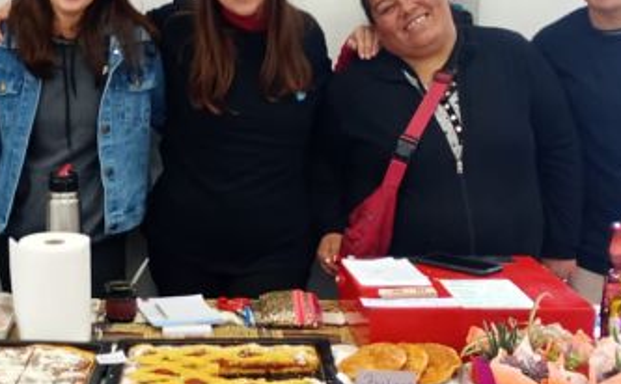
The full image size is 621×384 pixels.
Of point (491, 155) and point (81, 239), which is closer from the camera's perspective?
point (81, 239)

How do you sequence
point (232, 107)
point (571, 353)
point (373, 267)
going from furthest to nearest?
point (232, 107)
point (373, 267)
point (571, 353)

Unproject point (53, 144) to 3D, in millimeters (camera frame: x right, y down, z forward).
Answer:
(-642, -121, 2347)

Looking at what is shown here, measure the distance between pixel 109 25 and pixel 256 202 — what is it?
58cm

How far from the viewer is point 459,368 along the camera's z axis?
1.70 metres

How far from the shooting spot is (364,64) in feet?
8.34

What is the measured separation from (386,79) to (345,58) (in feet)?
0.46

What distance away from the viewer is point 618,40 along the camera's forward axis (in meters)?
2.65

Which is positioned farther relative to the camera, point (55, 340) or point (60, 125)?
point (60, 125)

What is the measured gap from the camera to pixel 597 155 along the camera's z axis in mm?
2670

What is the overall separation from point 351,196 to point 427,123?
282mm

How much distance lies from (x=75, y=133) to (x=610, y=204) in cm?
140

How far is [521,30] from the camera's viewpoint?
305cm

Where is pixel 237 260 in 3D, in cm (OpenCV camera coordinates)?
(-19, 18, 250)

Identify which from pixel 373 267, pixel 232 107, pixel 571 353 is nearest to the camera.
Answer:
pixel 571 353

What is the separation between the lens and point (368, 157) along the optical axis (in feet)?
8.23

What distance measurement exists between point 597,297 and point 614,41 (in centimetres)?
67

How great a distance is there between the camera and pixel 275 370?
1637 mm

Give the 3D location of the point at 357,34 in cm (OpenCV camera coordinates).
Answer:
(11, -41, 258)

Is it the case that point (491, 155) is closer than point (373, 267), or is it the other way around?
point (373, 267)

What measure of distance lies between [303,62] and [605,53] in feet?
2.60

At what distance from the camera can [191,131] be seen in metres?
2.45

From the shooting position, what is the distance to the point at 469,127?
2476mm
